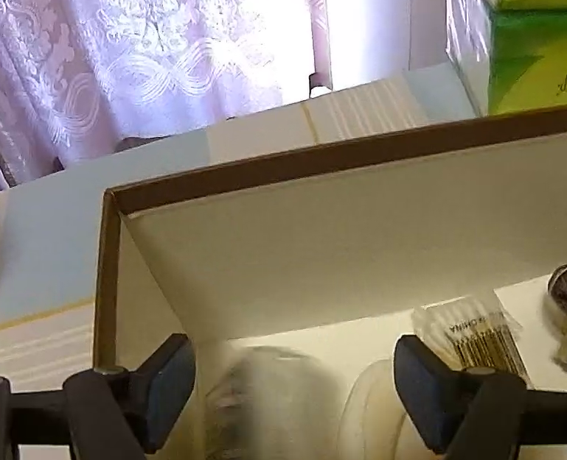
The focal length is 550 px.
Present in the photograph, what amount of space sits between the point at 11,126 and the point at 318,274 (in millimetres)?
1148

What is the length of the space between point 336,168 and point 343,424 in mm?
120

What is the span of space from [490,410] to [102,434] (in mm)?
63

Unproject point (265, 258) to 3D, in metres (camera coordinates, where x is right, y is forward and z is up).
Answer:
(-0.007, 0.218, -0.011)

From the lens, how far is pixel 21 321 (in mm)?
290

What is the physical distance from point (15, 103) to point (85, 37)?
0.22 m

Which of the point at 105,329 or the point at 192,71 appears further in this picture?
the point at 192,71

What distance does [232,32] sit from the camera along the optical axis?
47.29 inches

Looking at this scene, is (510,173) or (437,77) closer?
(510,173)

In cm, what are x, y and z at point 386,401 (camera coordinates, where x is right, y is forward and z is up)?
(4.6, 23.7, -7.8)

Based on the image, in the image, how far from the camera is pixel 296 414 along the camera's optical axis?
242mm

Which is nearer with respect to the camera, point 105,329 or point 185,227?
point 105,329

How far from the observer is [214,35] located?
119.6cm

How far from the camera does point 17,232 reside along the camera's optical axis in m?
0.33

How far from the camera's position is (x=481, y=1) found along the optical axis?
0.957 feet

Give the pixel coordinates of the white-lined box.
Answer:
(448, 214)

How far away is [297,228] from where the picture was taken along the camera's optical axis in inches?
8.10

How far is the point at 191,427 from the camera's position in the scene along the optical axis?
0.760ft
